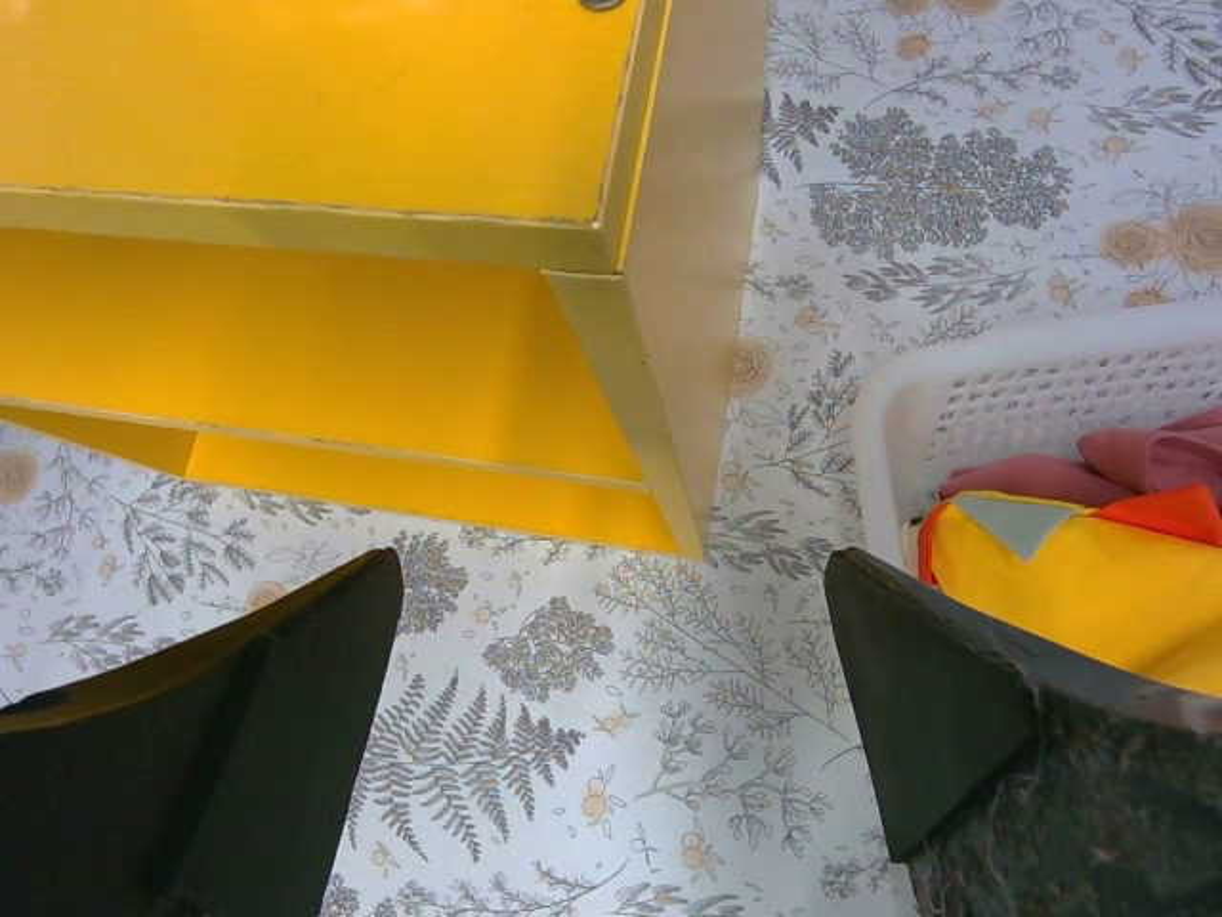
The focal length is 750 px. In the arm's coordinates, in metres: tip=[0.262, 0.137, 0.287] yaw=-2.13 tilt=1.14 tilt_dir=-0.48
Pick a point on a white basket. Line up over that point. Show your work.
White basket: at (1016, 390)
Going straight down, the gripper lands at: (700, 629)
Offset right in the picture ≈ 0.156 m
Offset up in the picture ≈ 0.106 m
Picture right, in the arm's axes = (cos(yaw), sin(yaw)) = (cos(-2.13), sin(-2.13)) = (-0.531, -0.848)
Picture up, in the arm's axes = (-sin(yaw), cos(yaw)) = (0.848, -0.531)
Move = offset right * picture right + offset up * picture up = 0.156 * (-0.531, -0.848) + 0.106 * (0.848, -0.531) = (0.007, -0.189) m
Goal = tip + move = (0.262, 0.137) + (0.007, -0.189) = (0.269, -0.052) m
Distance to move = sqrt(0.007^2 + (-0.189)^2) = 0.189 m
Lined up before the move (within 0.02 m)? 0.189 >= 0.02, so no
